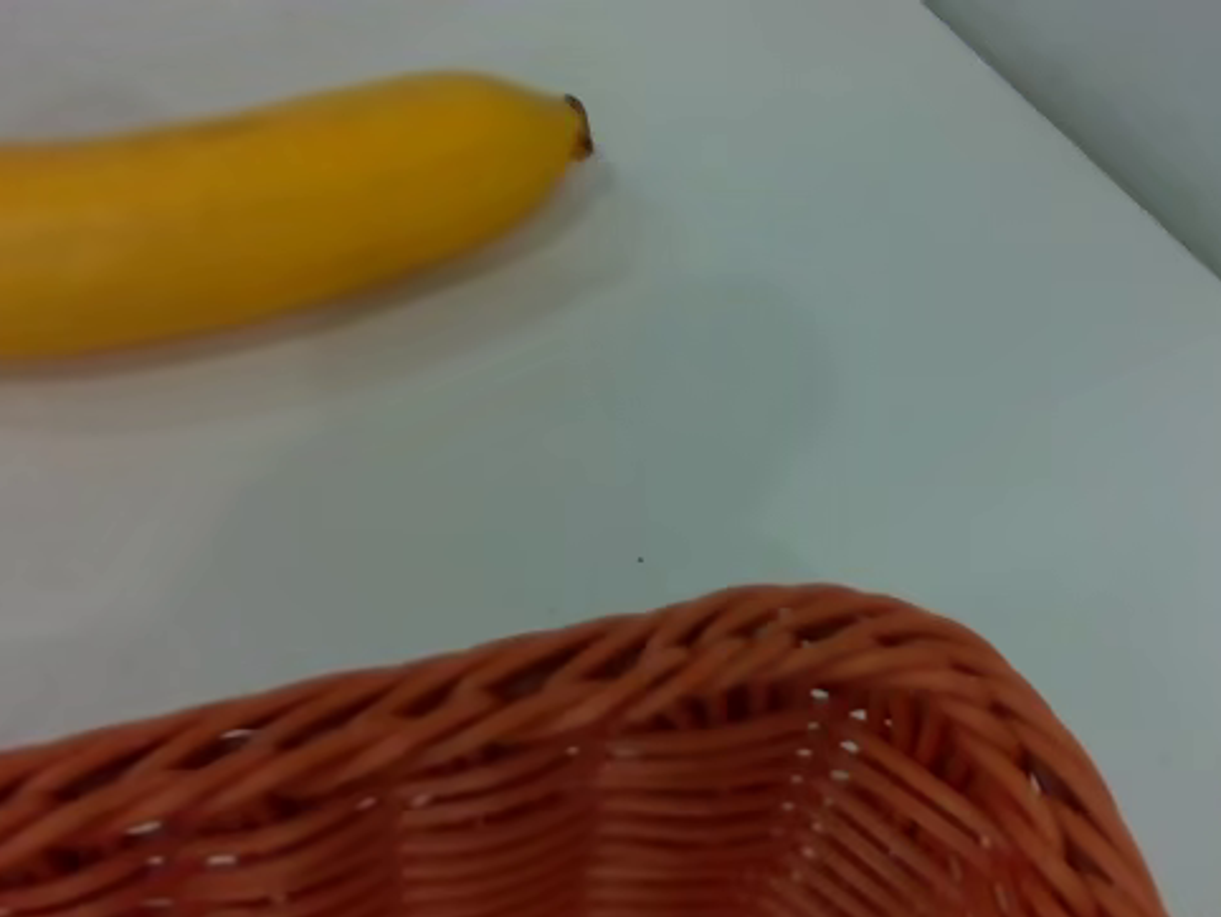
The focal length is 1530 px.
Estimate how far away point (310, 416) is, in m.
0.302
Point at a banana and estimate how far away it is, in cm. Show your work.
Pixel: (196, 214)
Endpoints: (235, 115), (265, 321)
Apparent size = sqrt((265 - 235)**2 + (321 - 115)**2) = 208 px
Physical size ~ 3.8 cm
Depth = focal length * physical size / apparent size = 1530 * 3.8 / 208 = 28.0 cm
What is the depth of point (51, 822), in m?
0.170
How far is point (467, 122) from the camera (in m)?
0.307
